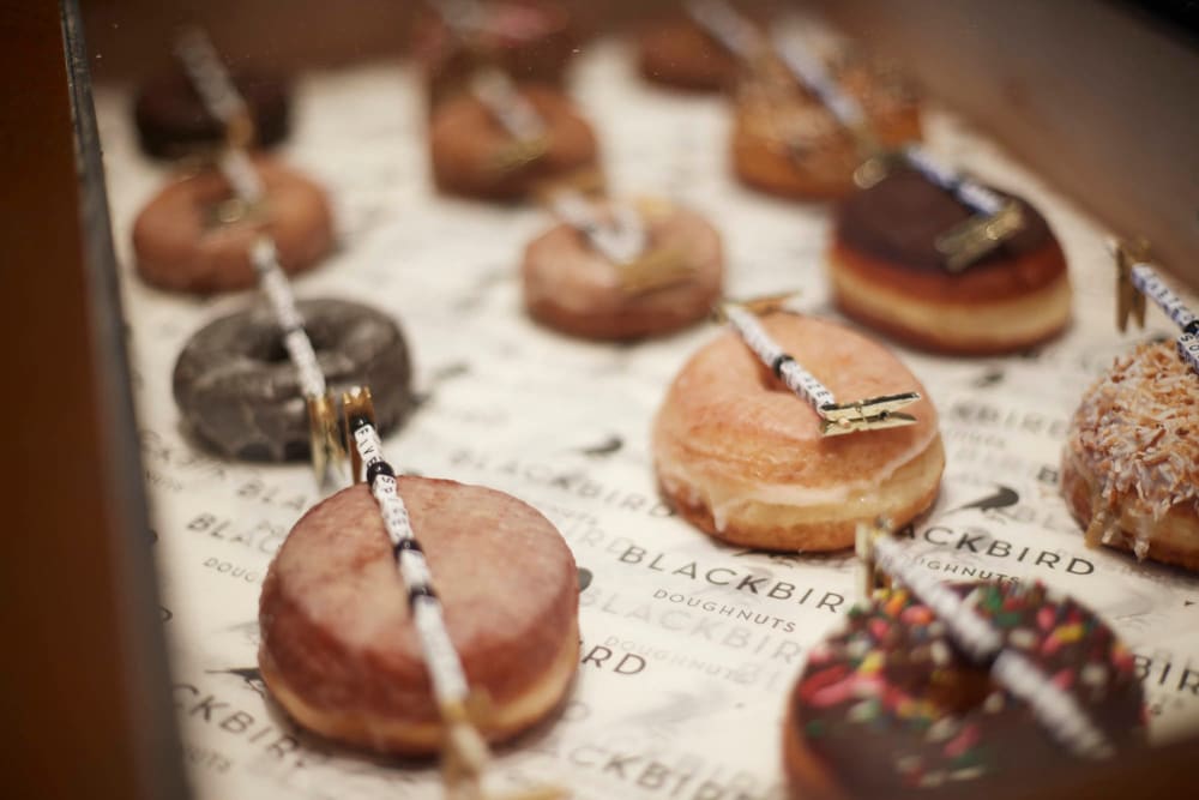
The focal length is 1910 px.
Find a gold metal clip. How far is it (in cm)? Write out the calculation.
Location: (867, 414)
Opposite edges: (821, 423), (919, 398)
Size in pixels = √((919 − 821)² + (423 − 398)²) = 101 px
Physical size ≈ 2.9 cm
Distance from the camera = focal length × physical size / size in pixels = 1910 × 2.9 / 101 = 54.8 cm
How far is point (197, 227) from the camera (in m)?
0.705
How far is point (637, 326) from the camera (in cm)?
67.9
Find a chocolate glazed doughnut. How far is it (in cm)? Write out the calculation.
Location: (922, 281)
Opposite edges: (833, 235), (1068, 314)
Size in pixels = √((1068 − 833)² + (314 − 235)²) = 248 px
Physical size ≈ 8.5 cm
Distance from the camera = focal length × physical size / size in pixels = 1910 × 8.5 / 248 = 65.5 cm
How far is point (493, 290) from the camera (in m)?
0.720
